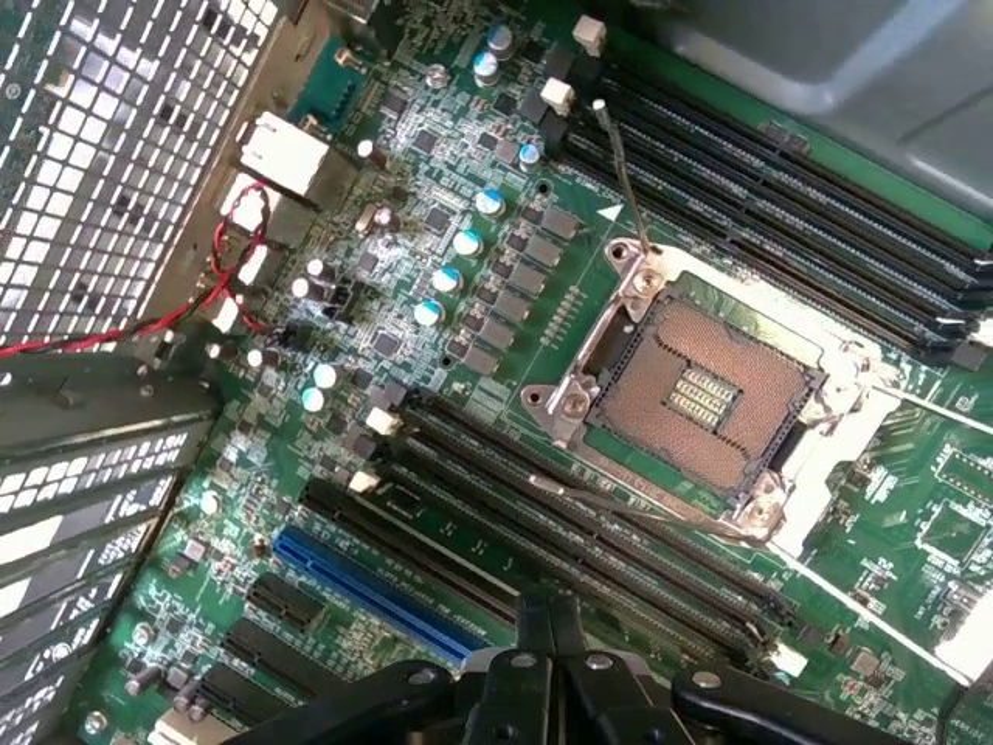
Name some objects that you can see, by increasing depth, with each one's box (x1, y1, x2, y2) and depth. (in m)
1. black PCIe slot: [602, 64, 990, 276]; 0.188 m
2. black PCIe slot: [566, 141, 957, 363]; 0.191 m
3. black PCIe slot: [568, 130, 974, 340]; 0.192 m
4. blue-topped capacitor: [487, 23, 514, 62]; 0.195 m
5. blue-topped capacitor: [518, 143, 541, 172]; 0.196 m
6. blue-topped capacitor: [473, 51, 500, 87]; 0.196 m
7. blue-topped capacitor: [475, 188, 506, 219]; 0.198 m
8. blue-topped capacitor: [452, 228, 484, 258]; 0.200 m
9. green computer motherboard: [67, 0, 993, 745]; 0.201 m
10. blue-topped capacitor: [431, 267, 462, 293]; 0.201 m
11. blue-topped capacitor: [413, 298, 445, 327]; 0.202 m
12. black PCIe slot: [407, 411, 770, 633]; 0.206 m
13. black PCIe slot: [301, 480, 517, 625]; 0.209 m
14. black PCIe slot: [399, 439, 756, 664]; 0.211 m
15. blue PCIe slot: [273, 526, 490, 664]; 0.211 m
16. black RAM slot: [247, 573, 323, 630]; 0.213 m
17. black PCIe slot: [383, 461, 728, 661]; 0.213 m
18. black PCIe slot: [222, 618, 341, 698]; 0.217 m
19. black RAM slot: [199, 663, 290, 728]; 0.219 m

